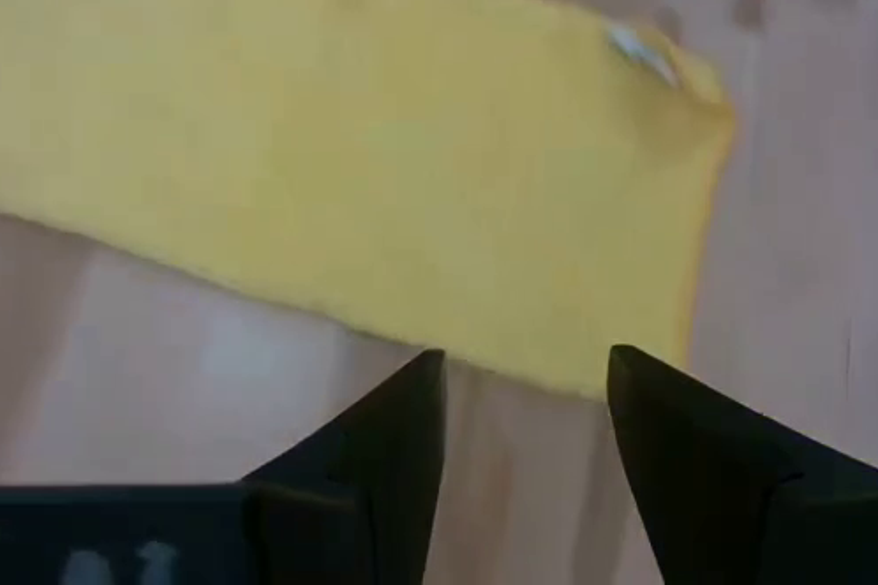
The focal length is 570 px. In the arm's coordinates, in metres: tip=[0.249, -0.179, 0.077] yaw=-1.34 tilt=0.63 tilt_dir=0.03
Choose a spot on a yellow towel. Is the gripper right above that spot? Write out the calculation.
Yellow towel: pixel (351, 129)
Going straight down, the gripper lands at: (467, 397)
Offset right in the picture ~ -0.043 m
Offset up in the picture ~ 0.094 m
Picture right, in the arm's axes = (cos(yaw), sin(yaw)) = (cos(-1.34), sin(-1.34)) = (0.229, -0.973)
Picture up, in the arm's axes = (-sin(yaw), cos(yaw)) = (0.973, 0.229)
Move = offset right * picture right + offset up * picture up = -0.043 * (0.229, -0.973) + 0.094 * (0.973, 0.229) = (0.082, 0.063) m
Target = tip + move = (0.249, -0.179) + (0.082, 0.063) = (0.331, -0.116) m
Length of the move = sqrt(0.082**2 + 0.063**2) = 0.103 m
Lined up (within 0.02 m)? 0.103 >= 0.02, so no
